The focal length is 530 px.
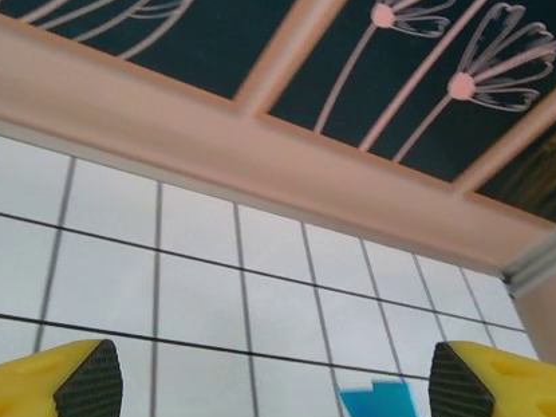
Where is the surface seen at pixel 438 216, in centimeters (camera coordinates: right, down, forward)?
(24.3, 1.1, 80.9)

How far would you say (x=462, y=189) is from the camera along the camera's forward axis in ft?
2.527

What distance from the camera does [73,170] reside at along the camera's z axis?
55.9 cm

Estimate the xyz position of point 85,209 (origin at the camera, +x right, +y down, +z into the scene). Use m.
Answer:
(-0.196, 0.001, 0.536)

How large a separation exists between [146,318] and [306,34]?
324 mm

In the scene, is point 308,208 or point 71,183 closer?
point 71,183

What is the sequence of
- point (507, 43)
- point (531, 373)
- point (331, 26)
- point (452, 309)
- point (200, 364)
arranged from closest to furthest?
point (531, 373) → point (200, 364) → point (331, 26) → point (507, 43) → point (452, 309)

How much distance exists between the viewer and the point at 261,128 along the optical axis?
0.628 m

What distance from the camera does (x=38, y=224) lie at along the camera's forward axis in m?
0.498

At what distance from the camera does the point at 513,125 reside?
0.684 metres

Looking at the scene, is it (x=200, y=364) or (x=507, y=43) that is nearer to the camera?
(x=200, y=364)

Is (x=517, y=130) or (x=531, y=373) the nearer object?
(x=531, y=373)

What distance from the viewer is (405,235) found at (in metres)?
0.813

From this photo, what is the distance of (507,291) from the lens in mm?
877

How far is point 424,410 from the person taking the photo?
24.17 inches

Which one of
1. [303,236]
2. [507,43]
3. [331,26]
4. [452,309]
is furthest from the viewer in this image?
[452,309]

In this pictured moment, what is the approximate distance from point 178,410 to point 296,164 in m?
0.336

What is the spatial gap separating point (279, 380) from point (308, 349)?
0.189ft

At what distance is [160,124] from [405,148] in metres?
0.314

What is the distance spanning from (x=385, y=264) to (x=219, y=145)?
290 mm

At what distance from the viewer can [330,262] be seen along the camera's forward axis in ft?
2.260

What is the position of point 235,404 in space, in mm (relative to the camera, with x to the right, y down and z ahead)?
(-39, 178, 494)

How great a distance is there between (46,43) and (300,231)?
0.373 meters
